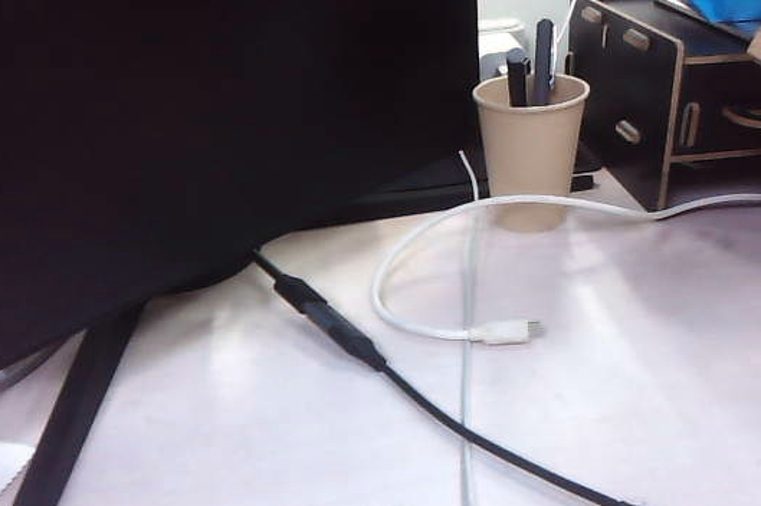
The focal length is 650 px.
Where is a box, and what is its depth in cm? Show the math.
Location: (688, 120)
Endpoints: (681, 14), (708, 195)
Apparent span = sqrt((708 - 681)^2 + (195 - 14)^2) = 183 px
Physical span ≈ 13.0 cm
Distance = focal length * physical span / apparent span = 650 * 13.0 / 183 = 46.2 cm
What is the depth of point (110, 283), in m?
0.315
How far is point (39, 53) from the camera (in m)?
0.255
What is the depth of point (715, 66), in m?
0.408
